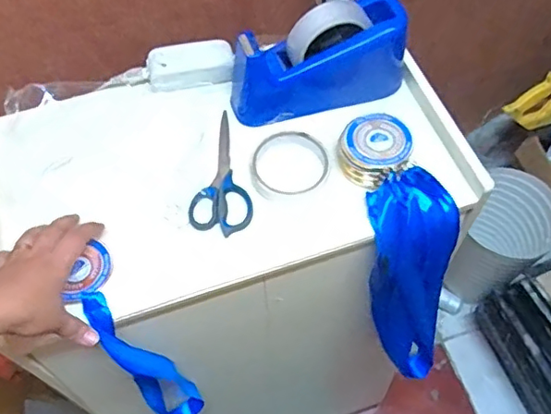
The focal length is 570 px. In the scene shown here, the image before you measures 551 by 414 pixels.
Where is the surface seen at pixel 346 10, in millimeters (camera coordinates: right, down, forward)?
(79, -218, 638)

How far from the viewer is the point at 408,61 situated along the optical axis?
27.46 inches

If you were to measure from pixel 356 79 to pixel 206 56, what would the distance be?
186 mm

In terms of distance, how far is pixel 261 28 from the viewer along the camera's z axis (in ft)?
3.133

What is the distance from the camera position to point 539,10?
1.160 metres

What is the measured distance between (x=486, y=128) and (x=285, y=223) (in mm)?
1020

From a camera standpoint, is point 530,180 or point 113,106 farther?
point 530,180

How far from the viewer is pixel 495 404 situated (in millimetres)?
1324

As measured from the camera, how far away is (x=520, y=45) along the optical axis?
1.259 metres

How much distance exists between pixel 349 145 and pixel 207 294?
8.70 inches

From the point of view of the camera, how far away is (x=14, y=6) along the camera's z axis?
777 millimetres

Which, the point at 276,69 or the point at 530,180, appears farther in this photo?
the point at 530,180

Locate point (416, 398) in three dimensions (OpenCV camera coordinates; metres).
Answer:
(0.334, 0.454, 1.359)

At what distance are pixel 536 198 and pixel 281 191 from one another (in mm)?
825

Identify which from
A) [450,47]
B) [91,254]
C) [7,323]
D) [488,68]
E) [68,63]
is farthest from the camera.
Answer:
[488,68]

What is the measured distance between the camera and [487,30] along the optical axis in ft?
3.755

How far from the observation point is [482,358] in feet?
4.455

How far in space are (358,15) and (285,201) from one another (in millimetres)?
225

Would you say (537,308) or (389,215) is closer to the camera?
(389,215)

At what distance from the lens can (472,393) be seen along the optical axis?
1344 millimetres

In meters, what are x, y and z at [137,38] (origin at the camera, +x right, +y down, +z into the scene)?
(-0.216, -0.264, 0.898)

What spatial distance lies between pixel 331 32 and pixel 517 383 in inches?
39.30

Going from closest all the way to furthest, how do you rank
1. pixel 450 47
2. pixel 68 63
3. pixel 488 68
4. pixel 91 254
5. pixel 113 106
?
1. pixel 91 254
2. pixel 113 106
3. pixel 68 63
4. pixel 450 47
5. pixel 488 68
